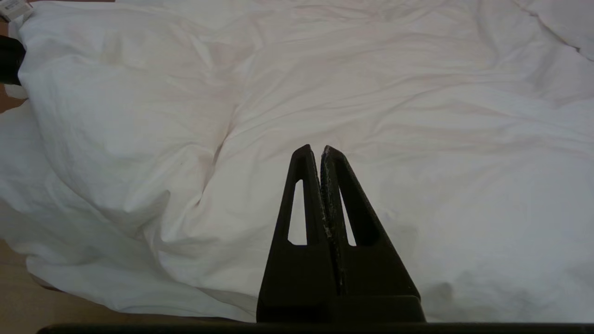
Question: Between point x=315, y=52 and the duvet at x=417, y=116, which is at greater depth?
Answer: Point x=315, y=52.

Question: What's the distance to point x=551, y=84 from the camera position (cm)? Round it.
Answer: 58cm.

Question: How distant is the duvet at x=417, y=116 from point x=238, y=86 (cm)? Round it.
Answer: 31cm.

Question: Given point x=245, y=285 and point x=574, y=109, return the one farther from the camera.
Answer: Point x=574, y=109.

Question: Estimate the camera's range to point x=109, y=163. I need it in cm. Round it.
Answer: 36cm.

Question: whether point x=238, y=86 is farther from the viewer than point x=292, y=17
Answer: Nope.

